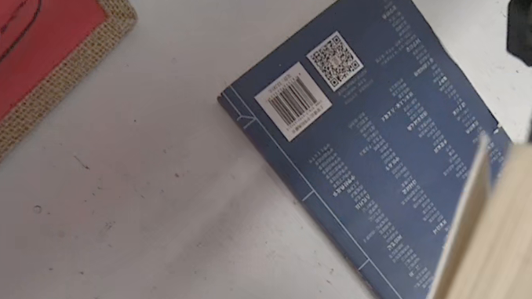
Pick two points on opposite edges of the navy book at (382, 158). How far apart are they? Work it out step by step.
Actual span ≈ 14.2 cm
Edge pixels: (312, 215), (471, 87)
Span in pixels = sqrt((471 - 312)^2 + (215 - 87)^2) = 204 px
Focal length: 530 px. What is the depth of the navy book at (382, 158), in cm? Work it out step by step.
Depth = focal length * actual span / span in pixels = 530 * 14.2 / 204 = 36.9 cm
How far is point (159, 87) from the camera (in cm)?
31.5
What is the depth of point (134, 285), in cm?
29.2
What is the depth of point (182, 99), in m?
0.317
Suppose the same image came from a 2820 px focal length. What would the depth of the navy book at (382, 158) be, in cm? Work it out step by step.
Depth = focal length * actual span / span in pixels = 2820 * 14.2 / 204 = 196.3 cm
